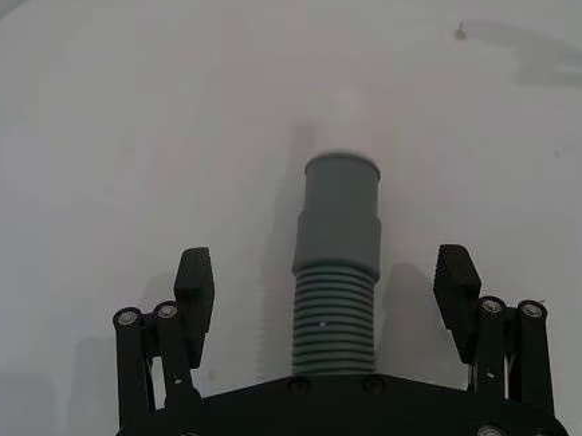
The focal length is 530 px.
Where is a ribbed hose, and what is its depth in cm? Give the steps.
Pixel: (331, 329)
Edges: (294, 319), (372, 319)
Size in the image = 372 − 294 = 78 px
Actual size ≈ 2.2 cm
Distance from the camera = focal length × actual size / size in the image = 530 × 2.2 / 78 = 14.9 cm
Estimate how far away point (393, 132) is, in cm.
21.5
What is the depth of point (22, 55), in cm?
26.1
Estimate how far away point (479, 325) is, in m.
0.139
